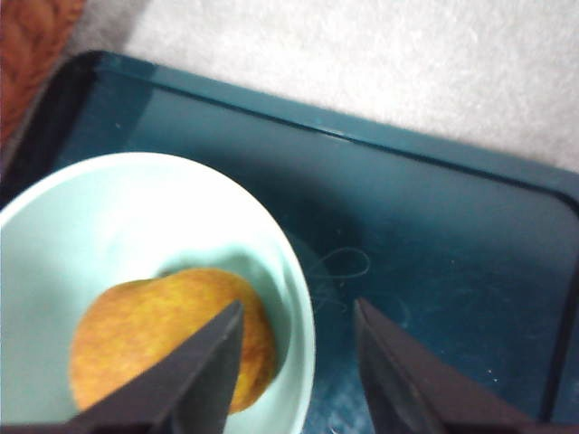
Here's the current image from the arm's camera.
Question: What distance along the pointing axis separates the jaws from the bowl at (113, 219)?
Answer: Approx. 5 cm

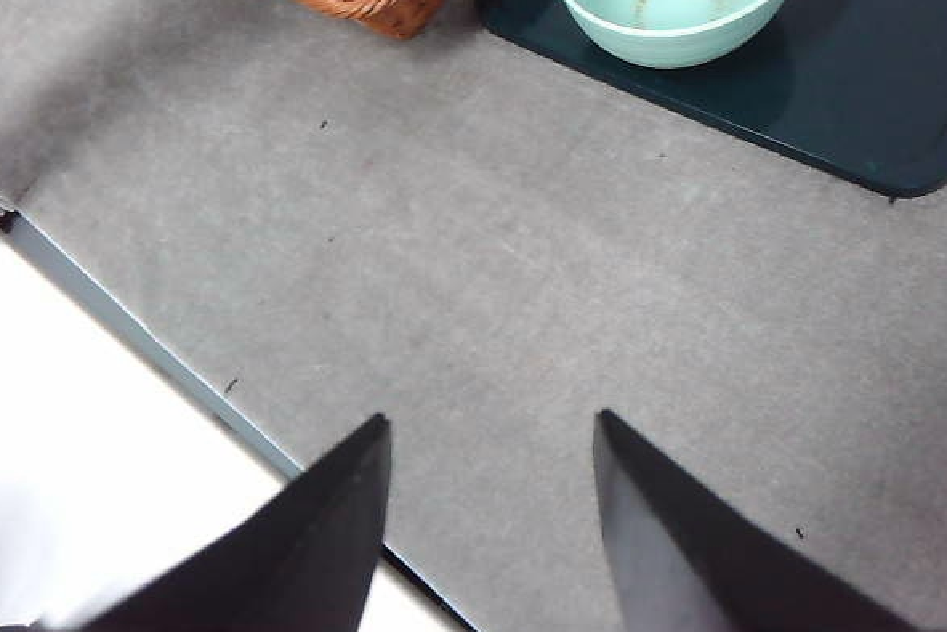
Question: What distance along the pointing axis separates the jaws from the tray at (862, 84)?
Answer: Approx. 25 cm

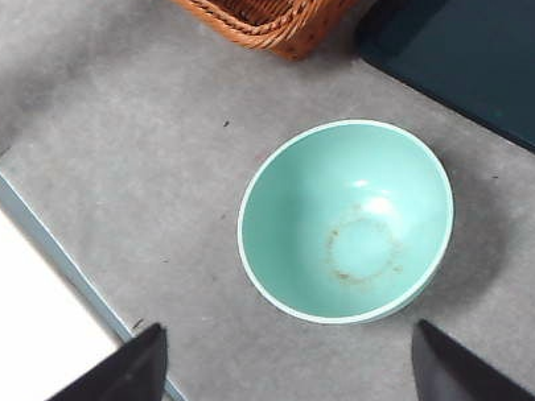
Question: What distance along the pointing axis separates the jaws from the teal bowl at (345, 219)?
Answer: Approx. 25 cm

